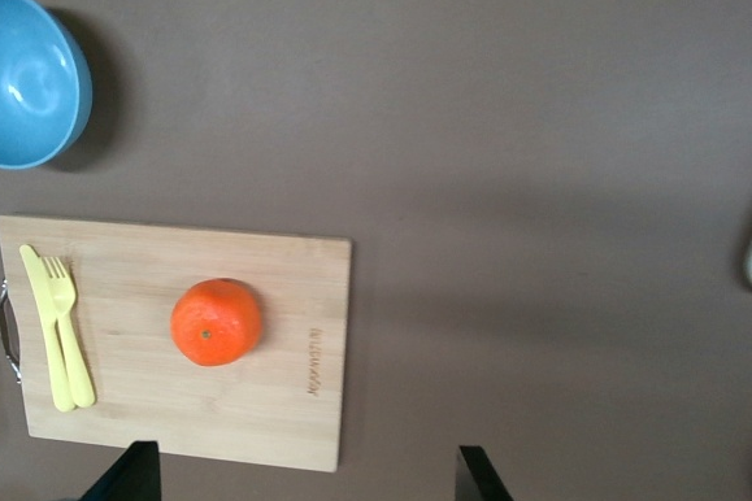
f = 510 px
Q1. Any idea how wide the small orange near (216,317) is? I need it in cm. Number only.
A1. 7.6

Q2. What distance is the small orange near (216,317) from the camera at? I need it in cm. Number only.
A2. 40.9

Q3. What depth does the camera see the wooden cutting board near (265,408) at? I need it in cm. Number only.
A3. 49.5

